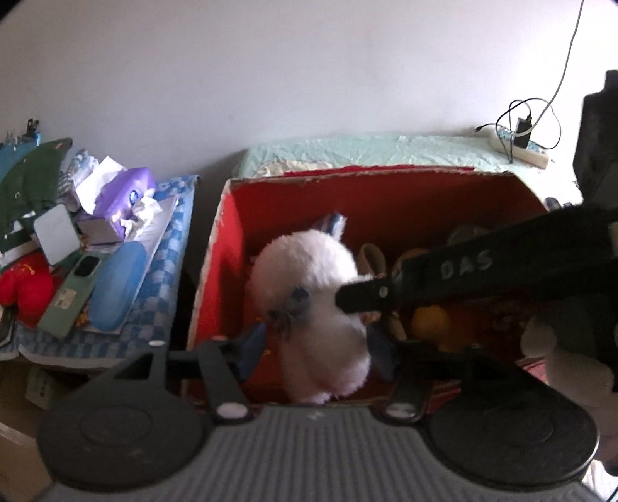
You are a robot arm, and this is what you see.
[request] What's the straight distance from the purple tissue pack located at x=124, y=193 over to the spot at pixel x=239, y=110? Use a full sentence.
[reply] The actual distance between the purple tissue pack located at x=124, y=193 and the spot at pixel x=239, y=110 is close to 0.290 meters.
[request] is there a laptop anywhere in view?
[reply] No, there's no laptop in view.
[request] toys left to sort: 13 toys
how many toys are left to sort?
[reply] There are 13 toys left to sort.
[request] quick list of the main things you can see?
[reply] A fluffy white plush, an open red box, a purple tissue pack, a blue oval case, a phone, a checked cloth, a power strip with cables and the black gripper.
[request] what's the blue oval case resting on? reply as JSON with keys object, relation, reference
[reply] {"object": "blue oval case", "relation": "on", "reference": "blue checked cloth"}
